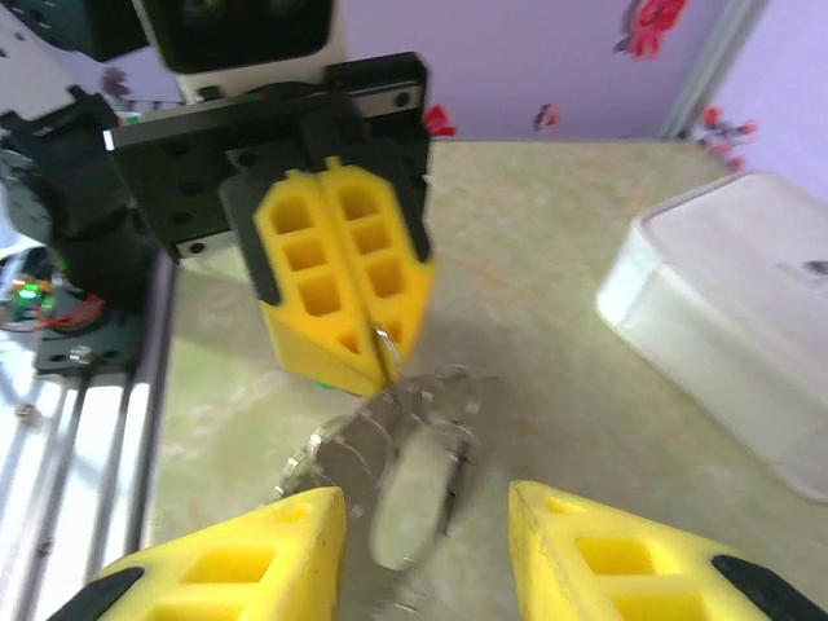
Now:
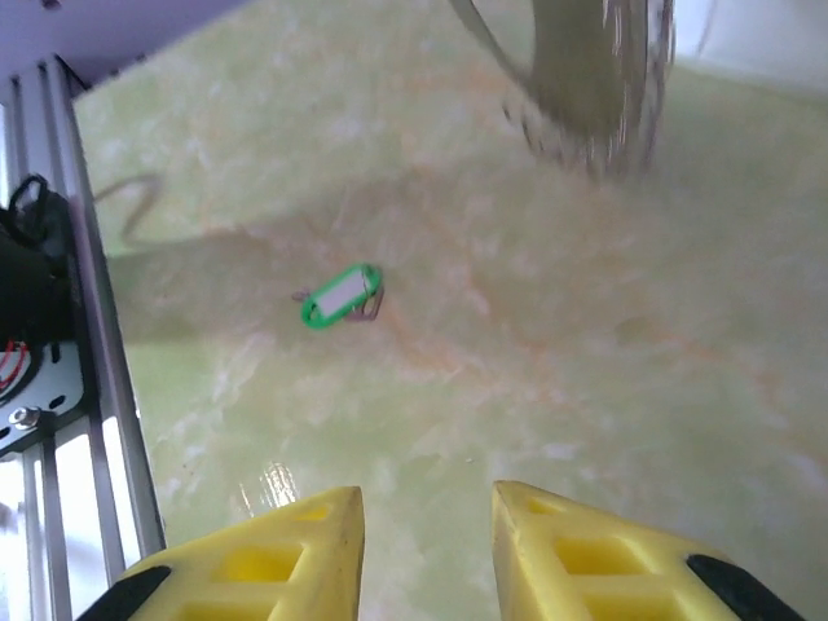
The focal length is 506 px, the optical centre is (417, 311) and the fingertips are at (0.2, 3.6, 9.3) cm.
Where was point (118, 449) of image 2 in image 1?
[141, 408]
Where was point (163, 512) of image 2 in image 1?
[162, 466]
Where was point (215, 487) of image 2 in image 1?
[210, 461]
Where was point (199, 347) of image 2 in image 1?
[230, 362]
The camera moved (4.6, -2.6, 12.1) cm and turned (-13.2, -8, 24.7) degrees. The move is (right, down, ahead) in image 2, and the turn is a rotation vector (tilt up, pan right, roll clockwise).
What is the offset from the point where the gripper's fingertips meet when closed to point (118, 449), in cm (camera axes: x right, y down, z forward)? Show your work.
Same point in image 1: (141, 408)
Lens distortion: small
Corrected for the turn = (141, 408) rotated by (13.2, 8, -24.7) degrees = (268, 373)
Disparity in x = 268 - 118 = 150 px
Pixels from centre = 268 - 417 = -149 px
Depth = (focal length × move right - pixels from centre × move ahead) / disparity = (506 × 4.6 - (-149) × 12.1) / 150 = (2327.6 - (-1802.9)) / 150 = 4130.5 / 150 = 27.5 cm
Right of the camera ≈ -16.5 cm
Down from the camera ≈ 7.6 cm
Offset = (right, down, depth) - fingertips = (-16.5, 7.6, 27.5) - (0.2, 3.6, 9.3) = (-16.7, 4.0, 18.2) cm
Would the fingertips close on that exact spot? no
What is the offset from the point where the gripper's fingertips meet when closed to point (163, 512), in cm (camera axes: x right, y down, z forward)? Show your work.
Same point in image 1: (162, 466)
Lens distortion: small
Corrected for the turn = (162, 466) rotated by (13.2, 8, -24.7) degrees = (309, 411)
Disparity in x = 309 - 163 = 146 px
Pixels from centre = 309 - 417 = -108 px
Depth = (focal length × move right - pixels from centre × move ahead) / disparity = (506 × 4.6 - (-108) × 12.1) / 146 = (2327.6 - (-1306.8)) / 146 = 3634.4 / 146 = 24.9 cm
Right of the camera ≈ -12.7 cm
Down from the camera ≈ 10.1 cm
Offset = (right, down, depth) - fingertips = (-12.7, 10.1, 24.9) - (0.2, 3.6, 9.3) = (-12.9, 6.5, 15.6) cm
Would the fingertips close on that exact spot? no
